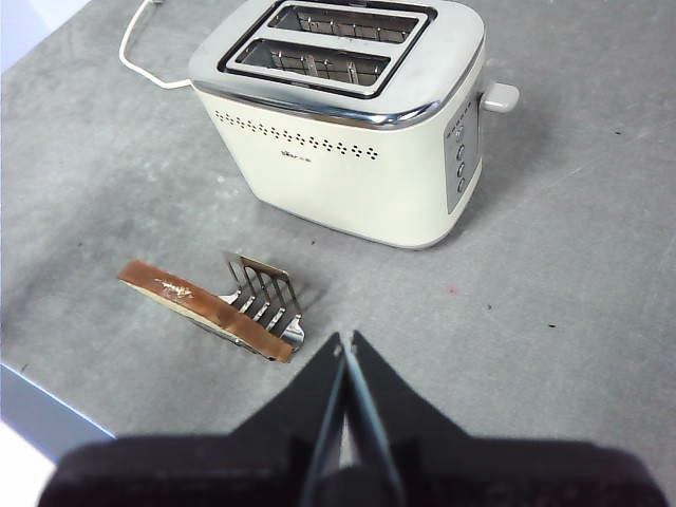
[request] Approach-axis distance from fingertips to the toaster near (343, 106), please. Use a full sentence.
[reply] Only counting the approach direction, the toaster near (343, 106) is forward of the fingertip plane by 25.9 centimetres.
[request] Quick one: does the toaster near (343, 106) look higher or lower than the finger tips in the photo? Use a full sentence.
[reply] In the photo, the toaster near (343, 106) appears higher than the finger tips.
